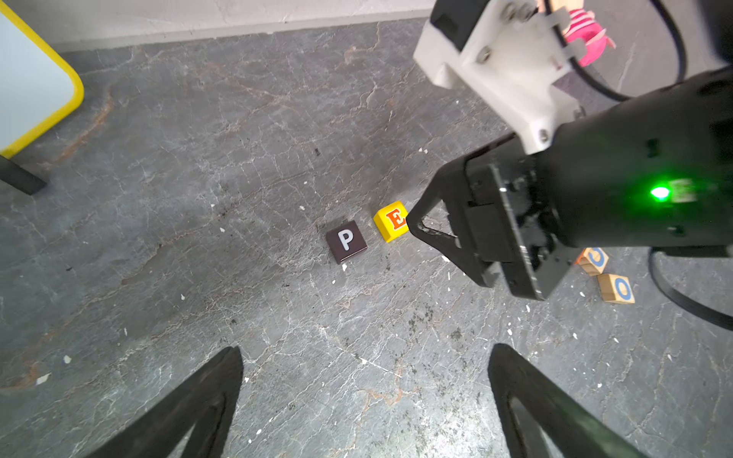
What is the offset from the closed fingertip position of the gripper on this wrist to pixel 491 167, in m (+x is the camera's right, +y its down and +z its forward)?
(0.052, -0.070, 0.012)

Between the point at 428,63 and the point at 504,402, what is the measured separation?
15.3 centimetres

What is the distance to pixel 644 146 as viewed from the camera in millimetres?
87

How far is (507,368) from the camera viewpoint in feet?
0.278

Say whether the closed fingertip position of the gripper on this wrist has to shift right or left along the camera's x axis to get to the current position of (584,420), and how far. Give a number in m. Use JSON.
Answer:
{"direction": "right", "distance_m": 0.052}

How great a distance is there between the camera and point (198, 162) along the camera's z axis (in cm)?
24.4

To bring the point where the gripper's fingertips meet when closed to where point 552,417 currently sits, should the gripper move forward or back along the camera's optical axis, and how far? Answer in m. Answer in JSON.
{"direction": "back", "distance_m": 0.030}

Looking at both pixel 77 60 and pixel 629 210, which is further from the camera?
pixel 77 60

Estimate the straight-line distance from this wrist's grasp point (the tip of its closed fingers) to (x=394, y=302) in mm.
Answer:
155

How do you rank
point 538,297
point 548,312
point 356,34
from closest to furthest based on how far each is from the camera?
point 538,297 < point 548,312 < point 356,34

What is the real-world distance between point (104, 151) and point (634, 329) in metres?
0.589

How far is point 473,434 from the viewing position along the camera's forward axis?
0.732 feet

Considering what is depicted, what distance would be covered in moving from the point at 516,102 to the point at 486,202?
0.156 ft

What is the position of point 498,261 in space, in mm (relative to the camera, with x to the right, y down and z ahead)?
(64, 20, 124)

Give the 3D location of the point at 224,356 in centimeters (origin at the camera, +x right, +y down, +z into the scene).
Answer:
(-4.8, 4.4, 8.7)

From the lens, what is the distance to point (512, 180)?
112mm

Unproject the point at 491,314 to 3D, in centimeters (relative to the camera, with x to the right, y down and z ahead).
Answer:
(13.1, 9.4, 26.7)

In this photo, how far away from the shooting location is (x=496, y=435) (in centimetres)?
22.8

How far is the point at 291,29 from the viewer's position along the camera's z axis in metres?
0.336

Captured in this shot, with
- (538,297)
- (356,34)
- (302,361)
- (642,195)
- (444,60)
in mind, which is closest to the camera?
(642,195)

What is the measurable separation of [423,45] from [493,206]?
9.5 cm

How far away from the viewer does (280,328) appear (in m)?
0.214

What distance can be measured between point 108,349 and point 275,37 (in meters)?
0.337

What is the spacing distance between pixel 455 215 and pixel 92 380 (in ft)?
0.856

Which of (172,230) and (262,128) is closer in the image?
(172,230)

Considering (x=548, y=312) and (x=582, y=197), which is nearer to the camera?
(x=582, y=197)

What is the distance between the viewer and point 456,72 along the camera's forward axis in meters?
0.141
